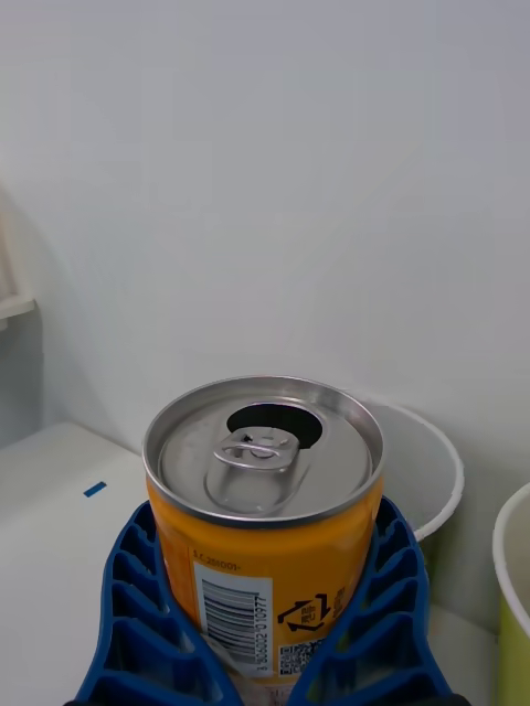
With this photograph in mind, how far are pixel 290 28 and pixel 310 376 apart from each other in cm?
30.9

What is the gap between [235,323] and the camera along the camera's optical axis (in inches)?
19.75

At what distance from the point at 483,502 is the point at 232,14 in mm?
480

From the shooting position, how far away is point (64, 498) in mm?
691

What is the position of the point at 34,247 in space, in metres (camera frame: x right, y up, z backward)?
(-0.399, 0.186, -0.749)

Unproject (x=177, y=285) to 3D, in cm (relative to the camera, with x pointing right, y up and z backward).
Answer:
(-10.8, 8.7, -54.5)

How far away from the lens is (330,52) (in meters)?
0.33

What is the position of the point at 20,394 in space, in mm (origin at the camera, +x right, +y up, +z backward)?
(-581, -97, -1028)

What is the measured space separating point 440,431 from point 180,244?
13.74 inches

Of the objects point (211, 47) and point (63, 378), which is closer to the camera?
point (211, 47)

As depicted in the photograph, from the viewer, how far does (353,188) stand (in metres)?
0.36

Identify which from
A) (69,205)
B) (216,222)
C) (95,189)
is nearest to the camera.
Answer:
(216,222)

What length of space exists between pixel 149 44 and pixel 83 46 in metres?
0.12

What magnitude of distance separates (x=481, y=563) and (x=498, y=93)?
390mm

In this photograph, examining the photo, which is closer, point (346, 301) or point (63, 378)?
point (346, 301)

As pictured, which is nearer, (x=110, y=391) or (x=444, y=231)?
(x=444, y=231)

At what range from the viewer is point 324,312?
420mm

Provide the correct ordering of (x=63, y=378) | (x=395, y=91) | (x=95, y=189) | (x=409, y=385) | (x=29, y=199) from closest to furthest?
(x=395, y=91) → (x=409, y=385) → (x=95, y=189) → (x=29, y=199) → (x=63, y=378)

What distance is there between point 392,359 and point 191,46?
1.154 ft

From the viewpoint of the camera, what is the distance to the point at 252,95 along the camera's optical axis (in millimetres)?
387

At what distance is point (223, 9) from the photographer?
377mm

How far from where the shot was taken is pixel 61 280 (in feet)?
2.40

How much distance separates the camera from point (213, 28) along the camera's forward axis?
0.39 m
